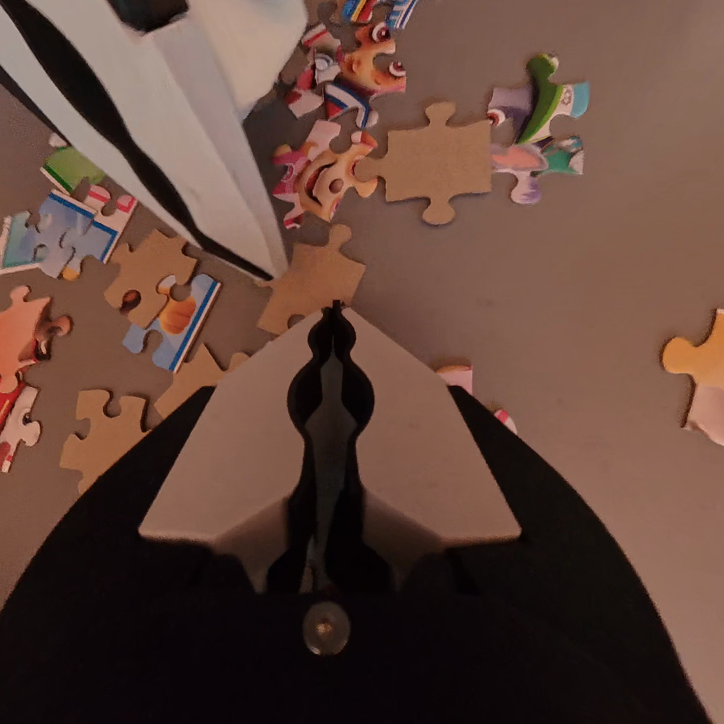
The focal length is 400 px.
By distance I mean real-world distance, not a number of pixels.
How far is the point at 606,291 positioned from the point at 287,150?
5.45 inches

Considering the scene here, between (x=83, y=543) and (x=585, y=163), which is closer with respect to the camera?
(x=83, y=543)

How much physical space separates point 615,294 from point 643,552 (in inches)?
3.07

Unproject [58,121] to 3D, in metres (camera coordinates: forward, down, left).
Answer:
(0.102, -0.066, 0.083)

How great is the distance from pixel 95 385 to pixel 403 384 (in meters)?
0.15

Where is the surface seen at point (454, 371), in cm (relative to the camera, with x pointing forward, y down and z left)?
(14.3, 0.2, -3.2)

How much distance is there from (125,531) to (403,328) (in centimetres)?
11.0

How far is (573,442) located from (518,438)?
0.06 m

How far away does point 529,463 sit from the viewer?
0.08 metres

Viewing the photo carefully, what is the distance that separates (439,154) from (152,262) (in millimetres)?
132

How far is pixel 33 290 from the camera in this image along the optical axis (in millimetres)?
190

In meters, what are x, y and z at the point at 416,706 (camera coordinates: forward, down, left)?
(0.045, 0.037, -0.006)

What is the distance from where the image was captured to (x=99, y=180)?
19.3 centimetres

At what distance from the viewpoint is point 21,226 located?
198mm

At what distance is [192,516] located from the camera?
0.07 meters

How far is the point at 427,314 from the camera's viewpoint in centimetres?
14.9

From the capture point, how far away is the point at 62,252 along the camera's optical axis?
0.616 feet

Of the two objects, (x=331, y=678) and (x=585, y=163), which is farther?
(x=585, y=163)

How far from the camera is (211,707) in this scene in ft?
0.14

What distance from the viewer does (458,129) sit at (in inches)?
6.25
